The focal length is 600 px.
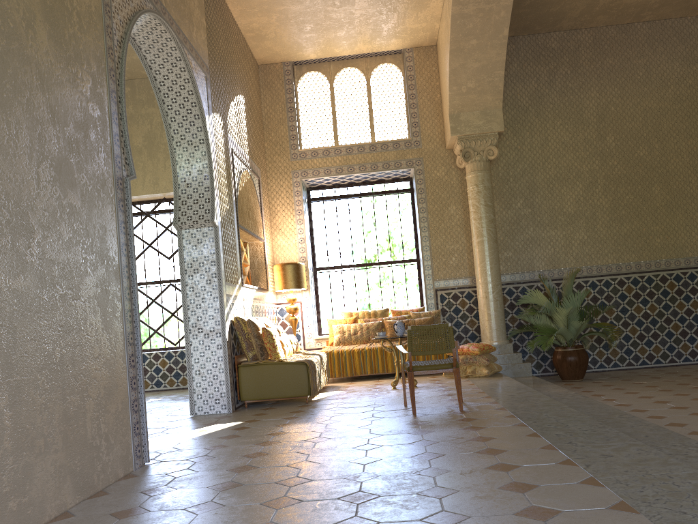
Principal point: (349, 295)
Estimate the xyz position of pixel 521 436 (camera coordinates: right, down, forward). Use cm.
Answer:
(180, 146, 628)

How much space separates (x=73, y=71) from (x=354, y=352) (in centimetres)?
896

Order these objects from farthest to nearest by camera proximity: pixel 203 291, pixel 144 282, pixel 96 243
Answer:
pixel 144 282, pixel 203 291, pixel 96 243

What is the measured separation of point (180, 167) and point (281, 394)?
13.7ft

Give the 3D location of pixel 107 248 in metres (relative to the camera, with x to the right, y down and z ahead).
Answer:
(-2.41, -0.47, 6.03)

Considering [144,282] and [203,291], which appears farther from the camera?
[144,282]

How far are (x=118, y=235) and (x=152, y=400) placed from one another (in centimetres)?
746

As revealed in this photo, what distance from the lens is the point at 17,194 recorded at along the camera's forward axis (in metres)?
4.61

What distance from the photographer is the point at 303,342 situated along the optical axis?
1492 cm

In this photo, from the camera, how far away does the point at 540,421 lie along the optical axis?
6.99 metres

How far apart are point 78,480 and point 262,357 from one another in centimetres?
544

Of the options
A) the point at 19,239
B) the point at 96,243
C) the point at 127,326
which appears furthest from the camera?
the point at 127,326

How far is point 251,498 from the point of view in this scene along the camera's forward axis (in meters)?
4.82

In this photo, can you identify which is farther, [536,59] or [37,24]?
[536,59]

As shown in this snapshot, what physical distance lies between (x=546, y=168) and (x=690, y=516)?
12.2 metres

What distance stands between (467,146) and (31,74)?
34.4 ft

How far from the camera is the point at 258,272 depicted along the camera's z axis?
13679 mm

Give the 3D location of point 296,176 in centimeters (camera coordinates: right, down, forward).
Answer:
(-130, -298, 1508)

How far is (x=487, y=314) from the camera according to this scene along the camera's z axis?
13767 mm

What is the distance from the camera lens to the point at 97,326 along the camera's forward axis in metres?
5.68

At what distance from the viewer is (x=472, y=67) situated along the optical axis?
13.1 metres

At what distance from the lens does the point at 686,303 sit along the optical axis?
14.4m
